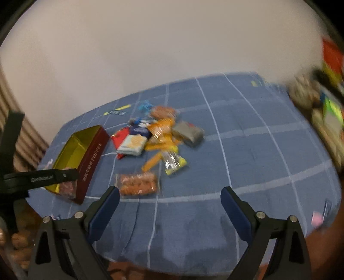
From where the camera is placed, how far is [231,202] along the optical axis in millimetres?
85

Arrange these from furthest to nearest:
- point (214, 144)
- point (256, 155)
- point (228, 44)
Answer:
point (228, 44), point (214, 144), point (256, 155)

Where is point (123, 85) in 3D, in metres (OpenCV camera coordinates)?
(-0.215, -0.297, 0.537)

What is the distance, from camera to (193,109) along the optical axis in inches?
14.05

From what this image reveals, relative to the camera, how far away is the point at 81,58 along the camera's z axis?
1.337 ft

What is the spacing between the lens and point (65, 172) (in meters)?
0.147

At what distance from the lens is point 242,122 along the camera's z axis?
10.70 inches

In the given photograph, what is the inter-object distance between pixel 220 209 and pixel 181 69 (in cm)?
52.2

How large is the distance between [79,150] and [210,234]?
472 millimetres

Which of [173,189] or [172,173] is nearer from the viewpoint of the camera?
[173,189]

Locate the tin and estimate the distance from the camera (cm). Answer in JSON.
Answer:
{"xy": [91, 157], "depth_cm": 30.1}

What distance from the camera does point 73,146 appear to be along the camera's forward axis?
1.299 feet

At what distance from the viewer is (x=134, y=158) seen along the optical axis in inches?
11.45

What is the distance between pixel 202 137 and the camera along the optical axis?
26.4 centimetres

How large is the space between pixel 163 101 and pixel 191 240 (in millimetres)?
411

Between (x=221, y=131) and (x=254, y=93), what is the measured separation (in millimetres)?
231

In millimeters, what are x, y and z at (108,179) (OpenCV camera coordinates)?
(-140, 68, 273)

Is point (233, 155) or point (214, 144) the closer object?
point (233, 155)
